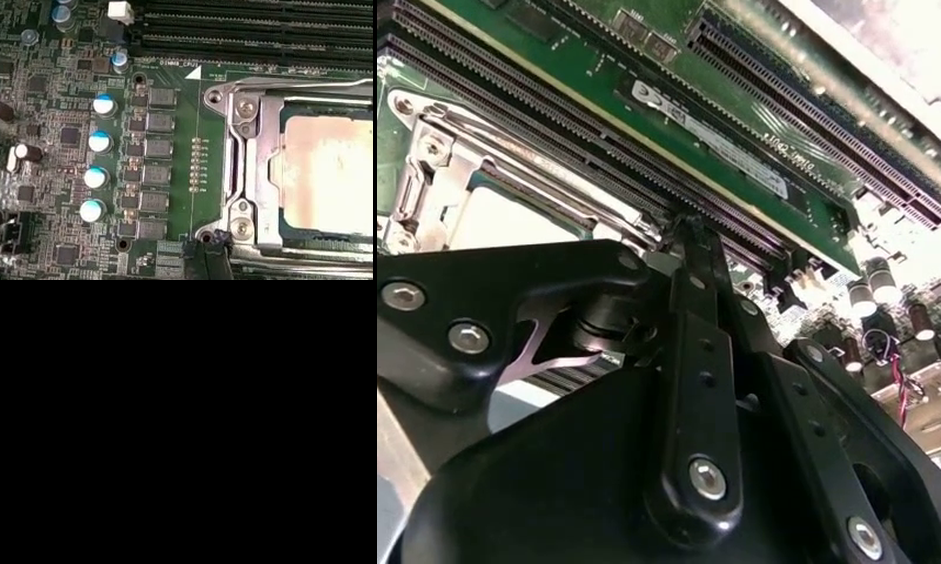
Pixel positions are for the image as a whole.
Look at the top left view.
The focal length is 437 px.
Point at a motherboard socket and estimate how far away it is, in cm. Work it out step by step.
Pixel: (328, 177)
Edges: (329, 272), (341, 82)
Size in pixels = √((341 - 329)² + (272 - 82)²) = 190 px
Real size ≈ 7.5 cm
Distance from the camera = focal length · real size / size in pixels = 437 · 7.5 / 190 = 17.2 cm
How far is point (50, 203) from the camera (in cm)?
17.3
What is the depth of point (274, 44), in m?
0.188
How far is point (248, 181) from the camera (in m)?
0.168
